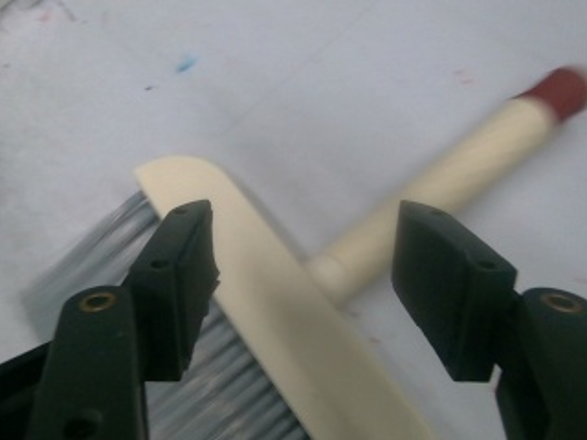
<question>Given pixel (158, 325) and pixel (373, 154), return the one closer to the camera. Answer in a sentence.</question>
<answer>Pixel (158, 325) is closest.</answer>
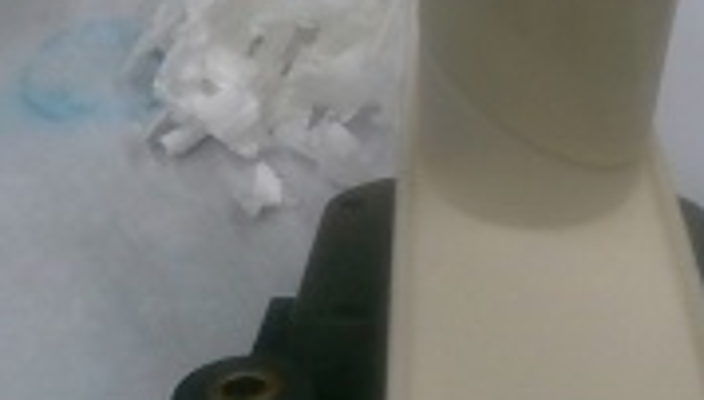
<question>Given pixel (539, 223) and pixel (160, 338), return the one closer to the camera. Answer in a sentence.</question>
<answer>Pixel (539, 223) is closest.</answer>
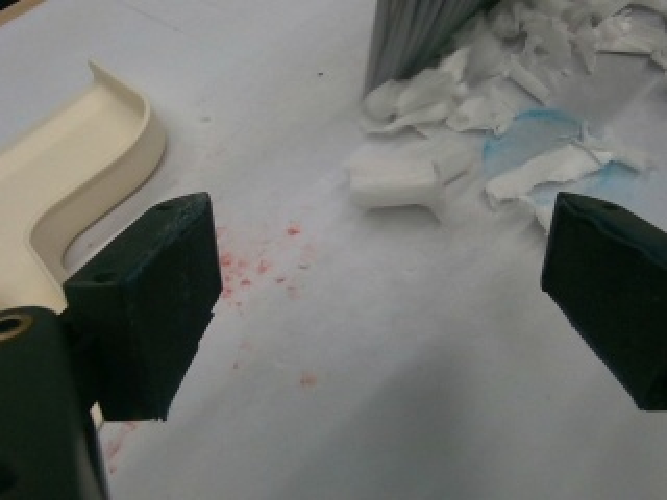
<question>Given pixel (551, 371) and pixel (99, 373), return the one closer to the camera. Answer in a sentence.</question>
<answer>Pixel (99, 373) is closest.</answer>
